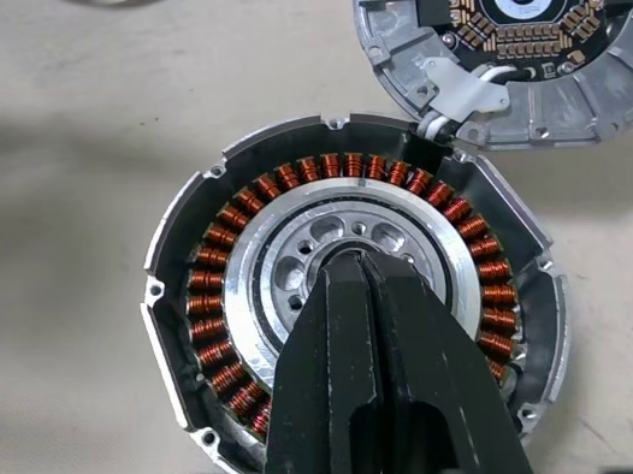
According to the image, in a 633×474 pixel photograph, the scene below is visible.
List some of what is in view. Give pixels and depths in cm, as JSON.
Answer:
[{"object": "lid", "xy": [522, 15], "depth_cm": 12.8}, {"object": "motor housing", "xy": [229, 279], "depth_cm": 11.1}]

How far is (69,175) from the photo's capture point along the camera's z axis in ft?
0.49

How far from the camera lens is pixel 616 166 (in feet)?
0.51

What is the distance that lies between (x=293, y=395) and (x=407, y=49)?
3.94 inches

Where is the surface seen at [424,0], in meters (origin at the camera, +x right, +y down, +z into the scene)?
(0.030, -0.066, 0.129)

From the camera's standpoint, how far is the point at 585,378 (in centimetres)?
12.5

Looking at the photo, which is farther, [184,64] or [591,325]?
[184,64]

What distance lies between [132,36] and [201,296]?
123 mm

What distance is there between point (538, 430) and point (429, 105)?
8.6 cm

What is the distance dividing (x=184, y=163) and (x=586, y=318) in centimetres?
12.8

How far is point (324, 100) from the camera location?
6.49 inches

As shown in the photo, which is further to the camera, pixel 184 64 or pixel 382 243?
pixel 184 64

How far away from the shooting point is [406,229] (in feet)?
0.38

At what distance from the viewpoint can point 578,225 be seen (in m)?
0.14

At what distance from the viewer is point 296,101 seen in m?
0.17

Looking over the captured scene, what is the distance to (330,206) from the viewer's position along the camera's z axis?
0.390 ft

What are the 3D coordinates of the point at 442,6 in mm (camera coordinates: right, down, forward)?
(35, -64, 129)

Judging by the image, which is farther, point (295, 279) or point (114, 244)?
point (114, 244)
